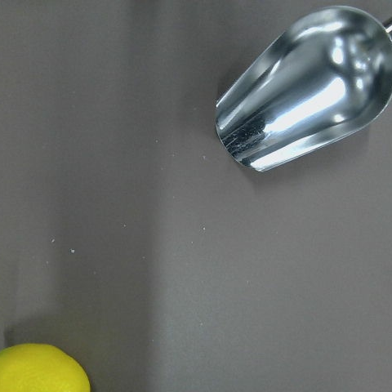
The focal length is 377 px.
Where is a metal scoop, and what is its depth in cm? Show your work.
Position in the image: (310, 91)
Opposite edges: (291, 26), (379, 114)
Size in the image = sqrt((379 - 291)^2 + (114 - 26)^2) = 124 px
Real size: about 9.8 cm
Distance from the camera = focal length * real size / size in the image = 377 * 9.8 / 124 = 29.8 cm
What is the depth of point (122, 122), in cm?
33.3
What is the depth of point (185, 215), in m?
0.339
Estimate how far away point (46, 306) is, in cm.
34.2
